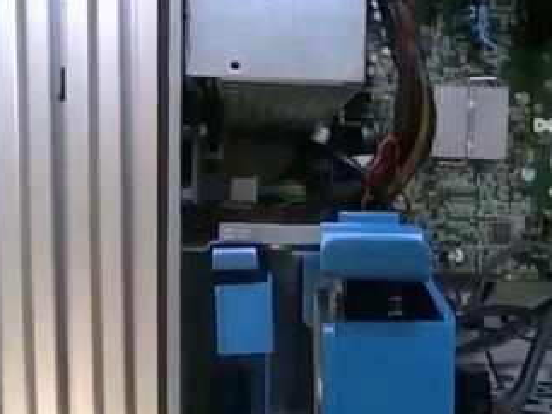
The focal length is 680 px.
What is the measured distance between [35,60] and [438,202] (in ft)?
0.796

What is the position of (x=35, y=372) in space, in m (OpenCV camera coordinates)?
(-0.139, 0.095, 0.388)

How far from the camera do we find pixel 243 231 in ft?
0.811

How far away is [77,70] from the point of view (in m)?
0.399

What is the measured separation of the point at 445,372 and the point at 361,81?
0.158m

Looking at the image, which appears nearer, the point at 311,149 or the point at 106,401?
the point at 311,149

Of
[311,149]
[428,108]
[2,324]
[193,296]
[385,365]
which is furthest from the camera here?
[2,324]

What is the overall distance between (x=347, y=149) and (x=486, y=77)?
0.091 m

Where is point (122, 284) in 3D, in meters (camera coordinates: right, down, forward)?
(-0.089, 0.045, 0.395)

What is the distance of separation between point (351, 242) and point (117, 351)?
30.8cm

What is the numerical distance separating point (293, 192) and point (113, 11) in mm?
165

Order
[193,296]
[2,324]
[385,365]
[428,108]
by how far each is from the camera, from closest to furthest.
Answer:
[385,365], [193,296], [428,108], [2,324]

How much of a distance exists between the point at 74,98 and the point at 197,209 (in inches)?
6.51

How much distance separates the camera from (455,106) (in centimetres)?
38.6

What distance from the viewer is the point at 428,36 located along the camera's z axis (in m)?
0.392

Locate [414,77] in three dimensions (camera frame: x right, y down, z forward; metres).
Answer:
(0.065, -0.060, 0.320)

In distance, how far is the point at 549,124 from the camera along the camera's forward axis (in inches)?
15.59

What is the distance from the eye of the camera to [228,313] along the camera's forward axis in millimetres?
246

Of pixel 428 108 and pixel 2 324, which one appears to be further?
pixel 2 324

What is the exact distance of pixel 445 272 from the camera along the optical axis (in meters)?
0.391

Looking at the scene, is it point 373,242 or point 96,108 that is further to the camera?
point 96,108

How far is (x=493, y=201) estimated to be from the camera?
0.394 m

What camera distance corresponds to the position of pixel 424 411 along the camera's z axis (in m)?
0.100
